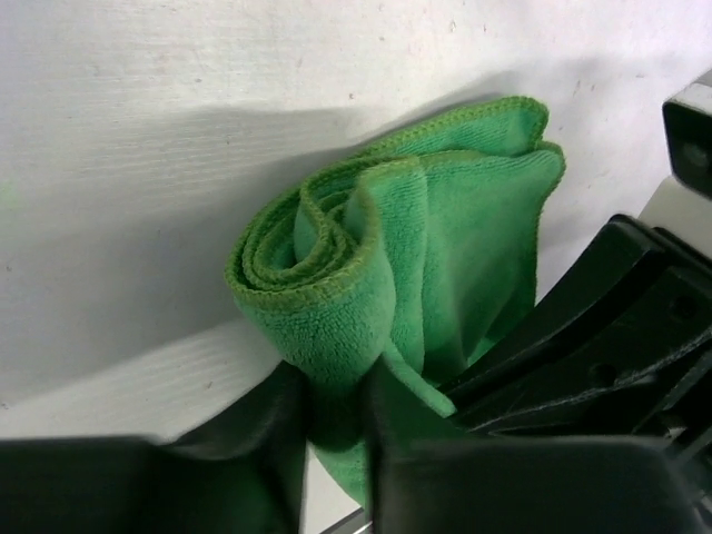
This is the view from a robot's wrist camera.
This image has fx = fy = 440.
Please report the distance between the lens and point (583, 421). 16.3 cm
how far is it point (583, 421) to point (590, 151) 16.3 cm
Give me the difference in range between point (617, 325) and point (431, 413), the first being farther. 6.7 cm
